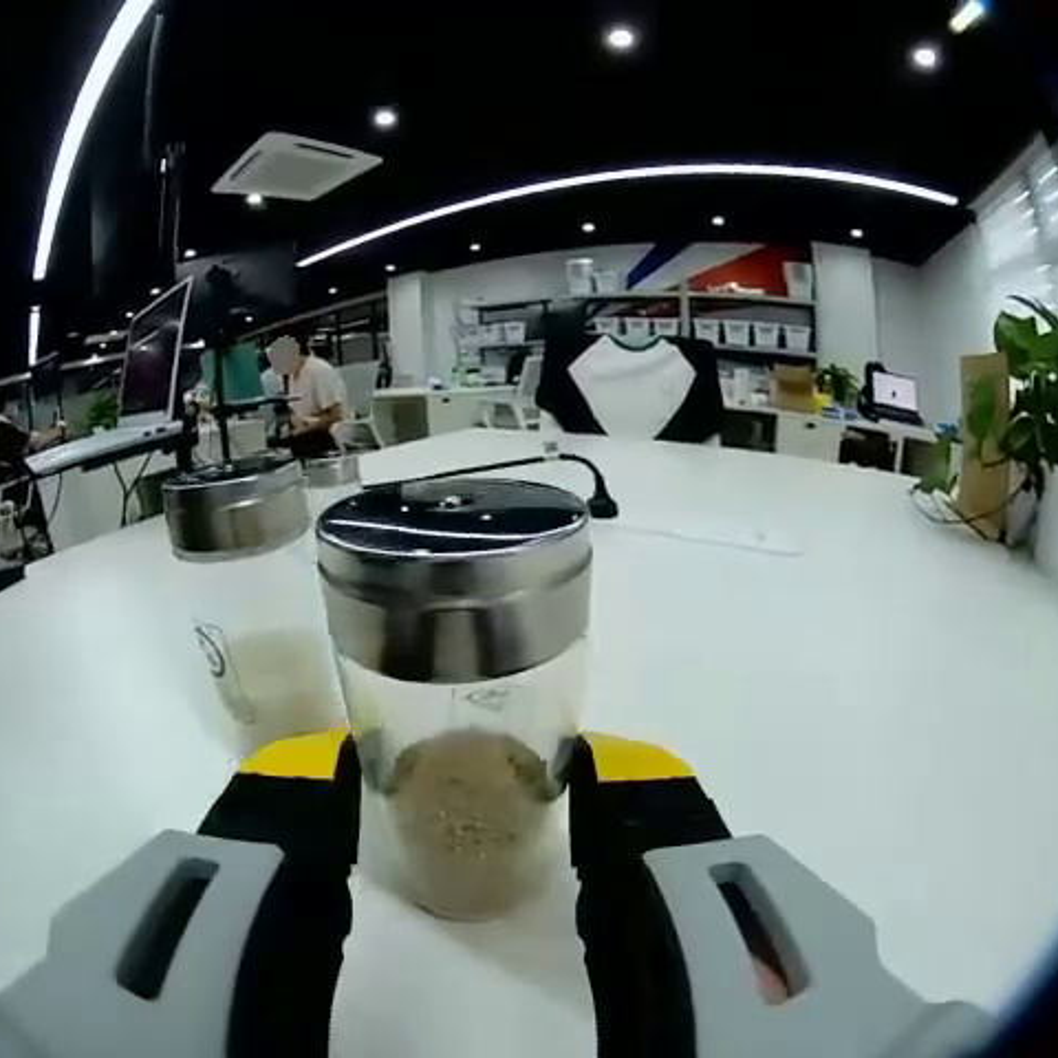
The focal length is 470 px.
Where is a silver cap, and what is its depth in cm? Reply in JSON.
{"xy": [457, 583], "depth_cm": 7.1}
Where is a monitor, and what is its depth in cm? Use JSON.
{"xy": [157, 329], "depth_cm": 63.9}
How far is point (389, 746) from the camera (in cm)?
8.4
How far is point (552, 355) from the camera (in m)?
1.113
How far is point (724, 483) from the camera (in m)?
0.577
